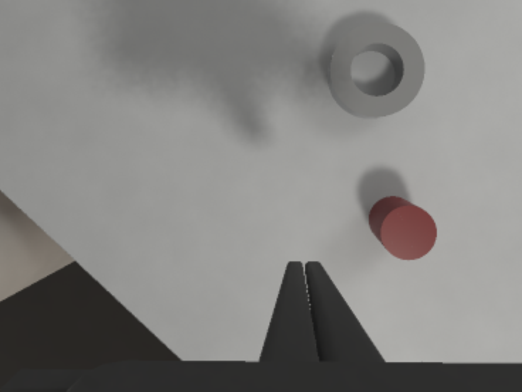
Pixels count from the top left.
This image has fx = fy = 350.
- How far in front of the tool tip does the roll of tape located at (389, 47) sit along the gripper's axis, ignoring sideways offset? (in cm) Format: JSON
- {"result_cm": 7.9}
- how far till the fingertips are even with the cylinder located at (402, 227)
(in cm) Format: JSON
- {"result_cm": 5.5}
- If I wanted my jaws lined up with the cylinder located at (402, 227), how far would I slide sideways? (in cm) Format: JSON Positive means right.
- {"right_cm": 6.0}
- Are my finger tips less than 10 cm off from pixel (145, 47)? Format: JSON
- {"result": false}
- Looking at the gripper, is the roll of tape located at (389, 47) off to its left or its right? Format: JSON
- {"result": "right"}
